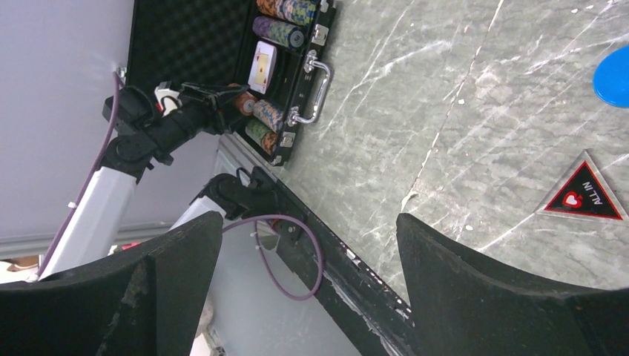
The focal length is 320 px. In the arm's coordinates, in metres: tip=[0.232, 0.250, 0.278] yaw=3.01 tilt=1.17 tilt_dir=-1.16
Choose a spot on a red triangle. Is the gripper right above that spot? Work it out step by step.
Red triangle: pixel (583, 194)
Spot straight below the gripper: (519, 202)
Error right in the image ~ 0.051 m
Error up in the image ~ 0.008 m
Image right, in the arm's axes = (cos(yaw), sin(yaw)) = (cos(3.01), sin(3.01)) = (-0.991, 0.131)
Image up, in the arm's axes = (-sin(yaw), cos(yaw)) = (-0.131, -0.991)
Move = error right * image right + error up * image up = 0.051 * (-0.991, 0.131) + 0.008 * (-0.131, -0.991) = (-0.052, -0.001) m
New position = tip + move = (0.232, 0.250) + (-0.052, -0.001) = (0.180, 0.249) m
Distance to move = sqrt((-0.052)**2 + (-0.001)**2) = 0.052 m
Lined up (within 0.02 m)? 0.052 >= 0.02, so no
